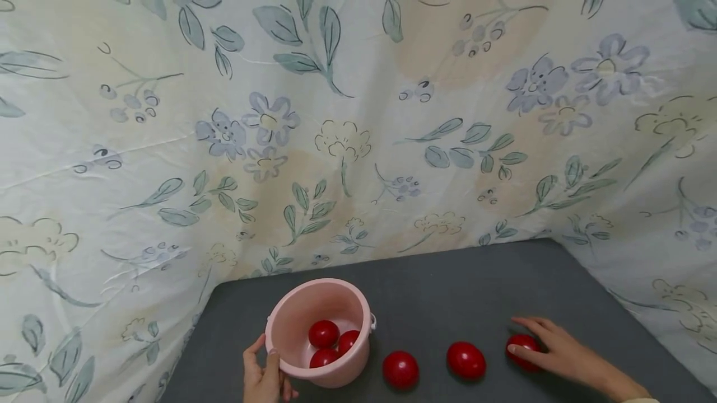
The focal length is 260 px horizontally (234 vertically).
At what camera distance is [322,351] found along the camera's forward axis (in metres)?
0.55

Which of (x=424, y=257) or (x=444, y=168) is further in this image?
(x=424, y=257)

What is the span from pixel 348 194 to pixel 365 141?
14.9 cm

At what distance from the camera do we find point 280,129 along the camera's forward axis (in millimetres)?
473

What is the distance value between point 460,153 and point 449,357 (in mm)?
449

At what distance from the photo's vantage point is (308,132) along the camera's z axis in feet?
1.67

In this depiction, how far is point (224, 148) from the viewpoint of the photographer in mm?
522

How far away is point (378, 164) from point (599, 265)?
1.867 ft

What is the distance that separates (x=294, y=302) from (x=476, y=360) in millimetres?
365

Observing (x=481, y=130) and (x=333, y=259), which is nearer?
(x=481, y=130)

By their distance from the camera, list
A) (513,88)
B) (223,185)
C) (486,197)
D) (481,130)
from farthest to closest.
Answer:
(486,197) > (223,185) > (481,130) > (513,88)

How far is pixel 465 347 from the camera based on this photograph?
1.693ft

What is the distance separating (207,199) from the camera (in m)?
0.57

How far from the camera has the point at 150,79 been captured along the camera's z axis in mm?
396

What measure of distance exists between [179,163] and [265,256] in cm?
36.9

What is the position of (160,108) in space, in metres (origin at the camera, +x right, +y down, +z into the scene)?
(-0.316, -0.166, 0.423)

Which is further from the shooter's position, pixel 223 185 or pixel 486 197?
pixel 486 197

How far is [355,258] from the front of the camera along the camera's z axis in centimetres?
76.7

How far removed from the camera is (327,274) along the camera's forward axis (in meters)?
0.77

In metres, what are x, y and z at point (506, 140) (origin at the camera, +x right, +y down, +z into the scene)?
(0.313, -0.141, 0.548)

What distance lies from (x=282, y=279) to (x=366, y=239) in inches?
12.21

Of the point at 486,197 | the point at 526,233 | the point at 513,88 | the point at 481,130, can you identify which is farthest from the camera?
the point at 526,233

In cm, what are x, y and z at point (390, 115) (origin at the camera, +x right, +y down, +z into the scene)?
(6.5, -18.3, 50.3)
